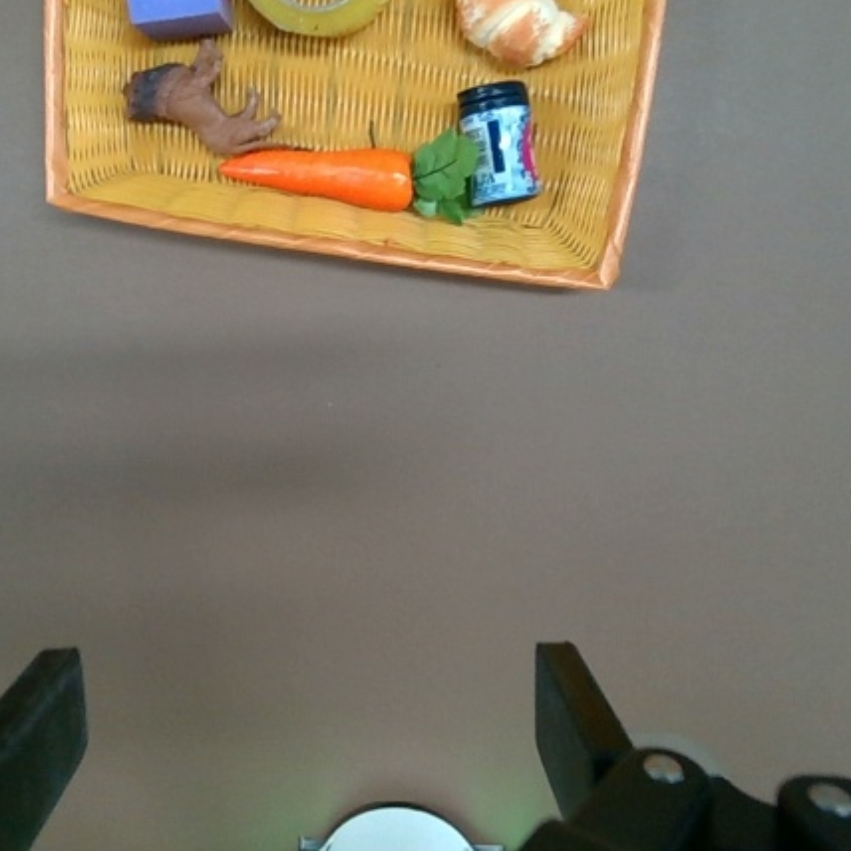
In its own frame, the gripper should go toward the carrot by 0.013 m right and 0.154 m up.
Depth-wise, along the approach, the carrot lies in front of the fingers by 0.386 m.
